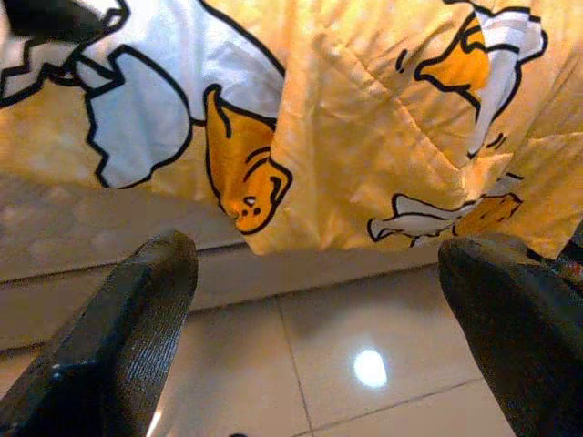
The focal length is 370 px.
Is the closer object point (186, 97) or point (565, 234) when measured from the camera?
point (186, 97)

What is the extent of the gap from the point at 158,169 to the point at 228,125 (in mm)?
76

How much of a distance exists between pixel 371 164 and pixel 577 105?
0.876 ft

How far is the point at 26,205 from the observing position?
35.9 cm

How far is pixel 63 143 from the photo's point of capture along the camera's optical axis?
0.28 m

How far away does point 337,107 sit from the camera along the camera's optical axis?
0.35 m

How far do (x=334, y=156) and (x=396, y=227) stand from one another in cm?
17.0

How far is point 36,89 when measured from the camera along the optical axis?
0.27 meters

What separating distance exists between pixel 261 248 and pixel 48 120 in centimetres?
22.0

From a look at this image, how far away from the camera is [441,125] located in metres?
0.36

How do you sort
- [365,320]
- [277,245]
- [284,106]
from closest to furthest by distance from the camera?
[284,106] → [277,245] → [365,320]

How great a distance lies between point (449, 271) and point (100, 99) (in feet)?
0.92

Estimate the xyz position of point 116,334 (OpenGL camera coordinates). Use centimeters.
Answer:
(-2.8, -1.9, -5.9)

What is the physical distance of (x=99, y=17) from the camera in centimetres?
26.9

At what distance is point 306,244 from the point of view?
1.425 feet

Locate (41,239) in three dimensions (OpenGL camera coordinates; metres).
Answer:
(-0.278, -0.027, -0.407)

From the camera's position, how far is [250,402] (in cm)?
66.5

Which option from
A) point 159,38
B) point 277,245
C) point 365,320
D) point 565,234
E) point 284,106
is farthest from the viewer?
point 365,320

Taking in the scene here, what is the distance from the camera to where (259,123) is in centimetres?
34.8

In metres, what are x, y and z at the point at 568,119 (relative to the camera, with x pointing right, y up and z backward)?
(0.345, 0.120, -0.457)

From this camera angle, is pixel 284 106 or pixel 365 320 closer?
pixel 284 106

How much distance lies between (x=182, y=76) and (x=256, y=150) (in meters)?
0.10

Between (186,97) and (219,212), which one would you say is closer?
(186,97)
